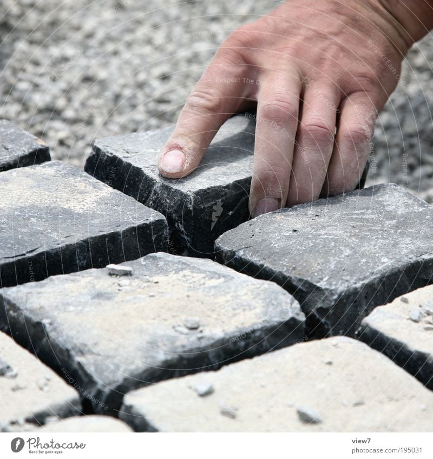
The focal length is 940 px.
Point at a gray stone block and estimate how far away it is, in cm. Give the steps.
Position in the image: (191, 192)
Edge pixels: (87, 164), (362, 184)
Size in pixels = sqrt((362 - 87)^2 + (184 - 164)^2) = 276 px
True size ≈ 13.5 cm
Distance = focal length * true size / size in pixels = 940 * 13.5 / 276 = 46.0 cm
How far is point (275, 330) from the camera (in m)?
0.375
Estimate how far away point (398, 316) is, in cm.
38.0
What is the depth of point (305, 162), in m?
0.460
